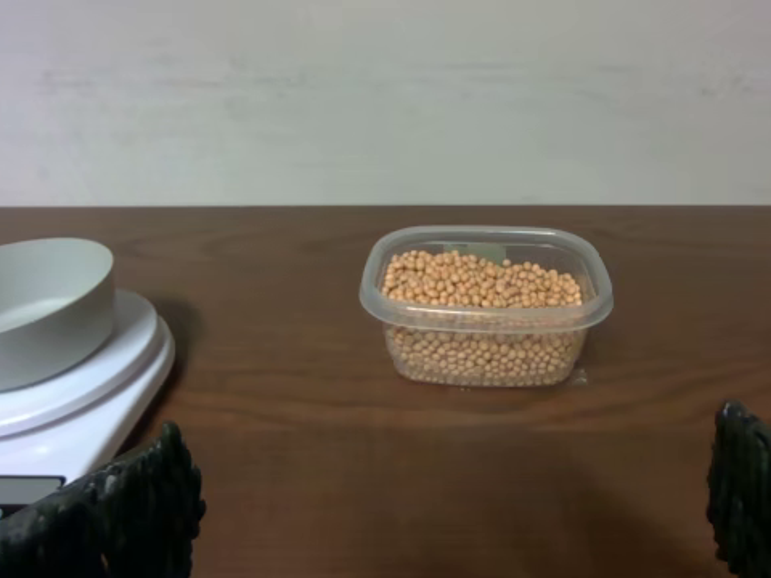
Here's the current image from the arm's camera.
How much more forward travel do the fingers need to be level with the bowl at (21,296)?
Roughly 9.8 inches
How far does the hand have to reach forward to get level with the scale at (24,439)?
Roughly 6.0 inches
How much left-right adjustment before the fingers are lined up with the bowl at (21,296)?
Left 11.5 inches
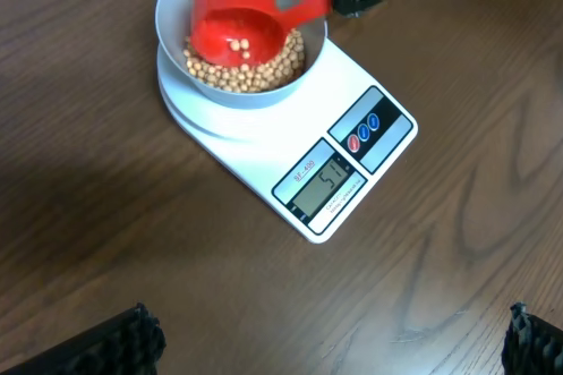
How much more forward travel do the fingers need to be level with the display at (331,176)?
Roughly 8.8 inches
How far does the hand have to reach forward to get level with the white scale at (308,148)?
Roughly 9.1 inches
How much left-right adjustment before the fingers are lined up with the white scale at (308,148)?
Left 0.9 inches
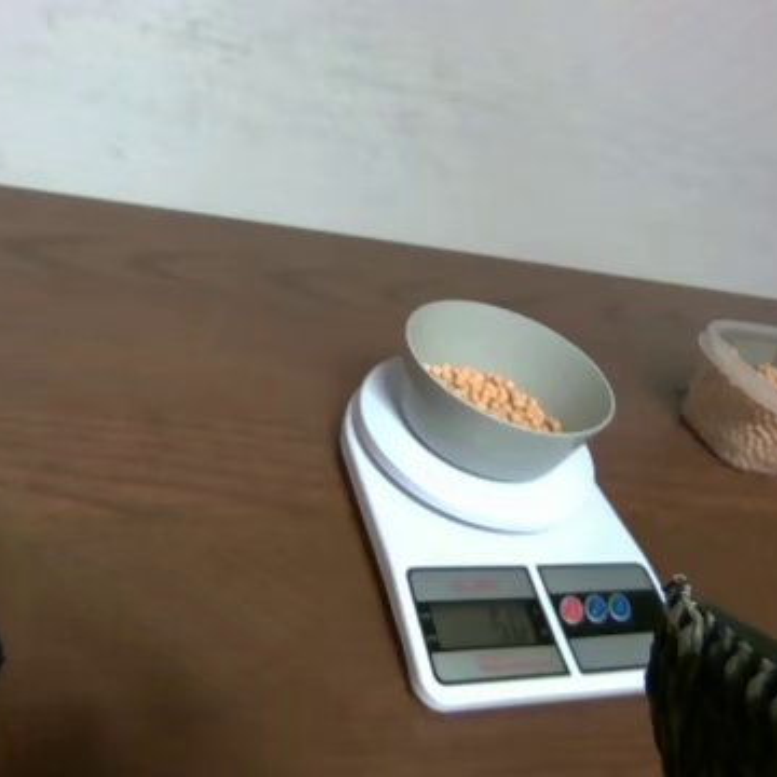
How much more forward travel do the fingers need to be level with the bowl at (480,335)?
Roughly 12.8 inches
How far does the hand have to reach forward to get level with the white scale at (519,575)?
Roughly 7.7 inches
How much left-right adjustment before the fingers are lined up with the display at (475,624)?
Right 2.6 inches
